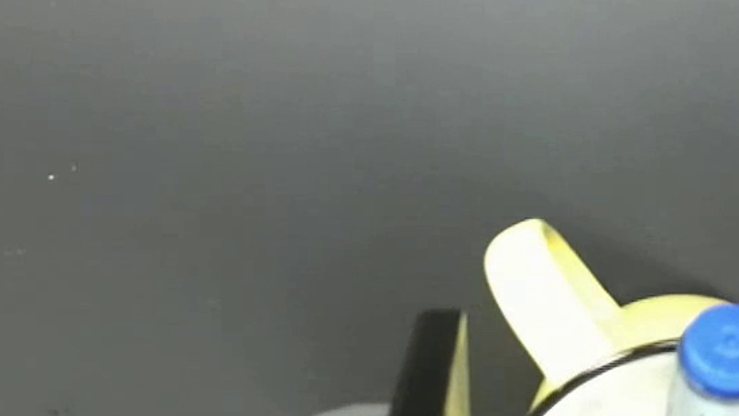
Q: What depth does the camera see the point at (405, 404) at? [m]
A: 0.128 m
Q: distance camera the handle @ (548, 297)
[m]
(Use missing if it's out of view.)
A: 0.215 m
